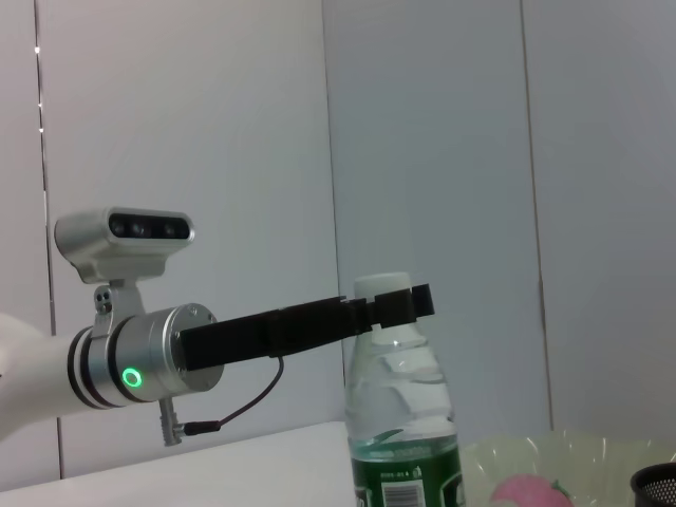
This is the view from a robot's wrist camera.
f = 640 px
Quick one: point [348, 74] or point [70, 196], which is farther out from the camera?
Point [348, 74].
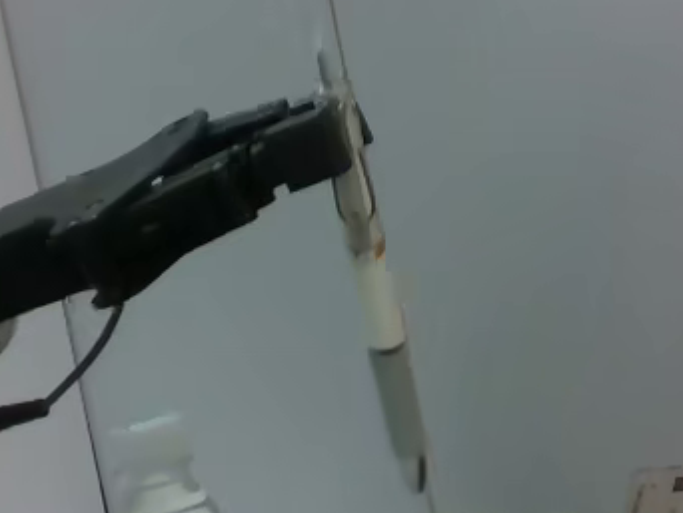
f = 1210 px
Quick one: point [2, 476] or point [480, 366], which is farther out from the camera?
Point [2, 476].
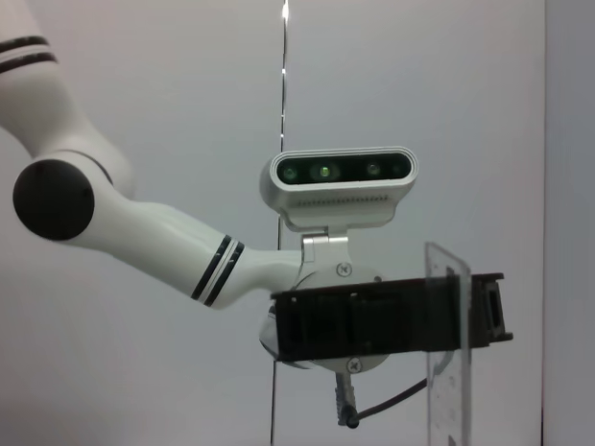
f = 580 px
Quick one: point [169, 74] or point [293, 265], which is farther out from the camera?
Point [169, 74].
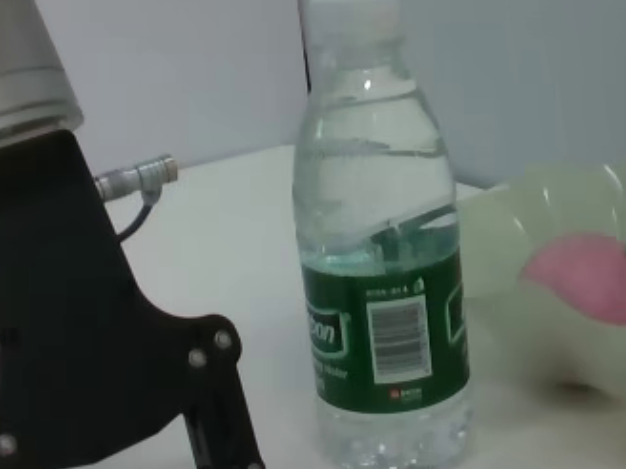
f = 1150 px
Quick one: point [96, 126] or the pink peach at [598, 279], which is farther out from the camera?
Point [96, 126].
